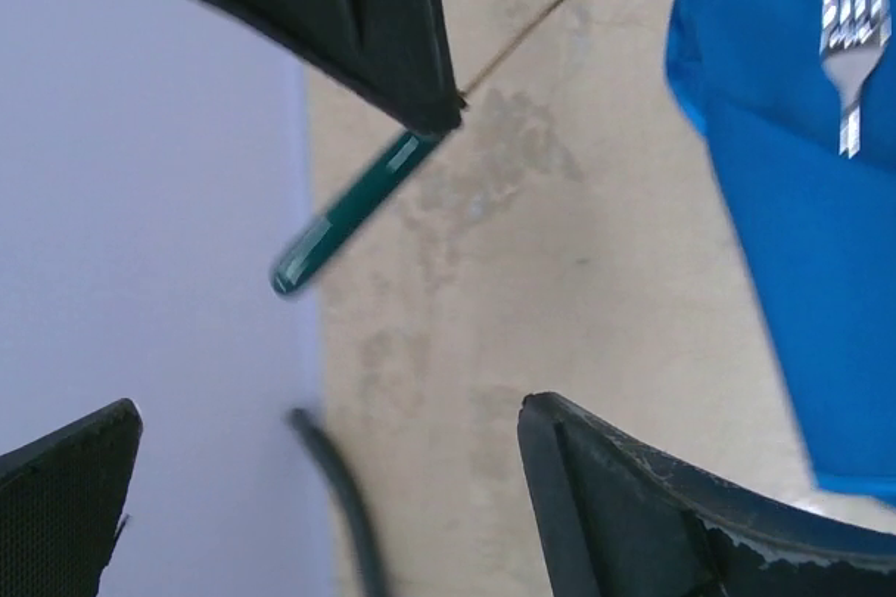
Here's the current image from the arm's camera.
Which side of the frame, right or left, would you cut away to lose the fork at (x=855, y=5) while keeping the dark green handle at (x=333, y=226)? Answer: Right
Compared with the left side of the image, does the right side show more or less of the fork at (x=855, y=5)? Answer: More
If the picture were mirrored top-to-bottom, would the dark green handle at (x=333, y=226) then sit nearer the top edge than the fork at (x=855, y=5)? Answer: Yes
